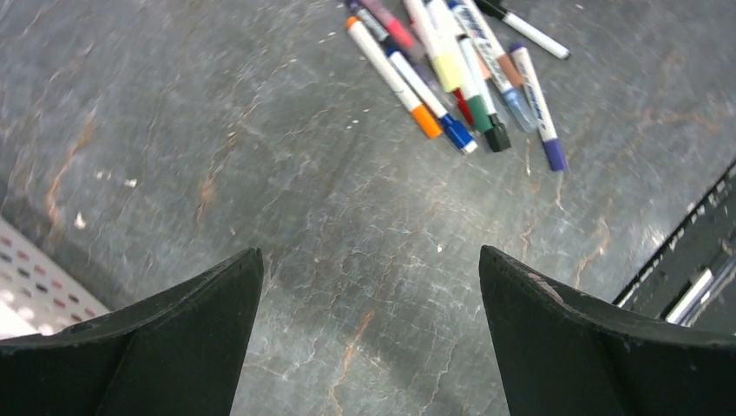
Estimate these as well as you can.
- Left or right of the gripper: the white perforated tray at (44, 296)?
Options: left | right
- left
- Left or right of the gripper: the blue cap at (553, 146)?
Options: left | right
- right
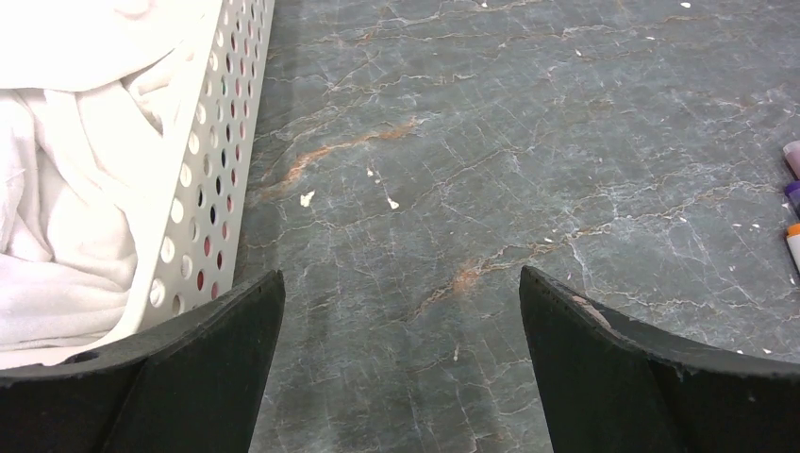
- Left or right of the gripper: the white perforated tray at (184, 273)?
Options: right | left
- left
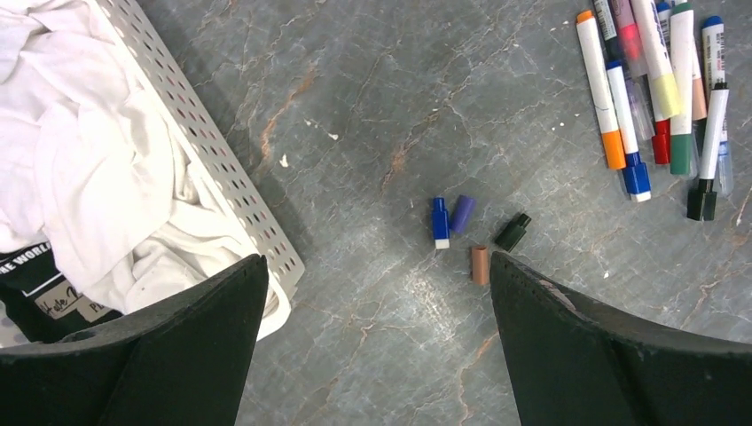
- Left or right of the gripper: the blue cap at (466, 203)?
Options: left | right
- right
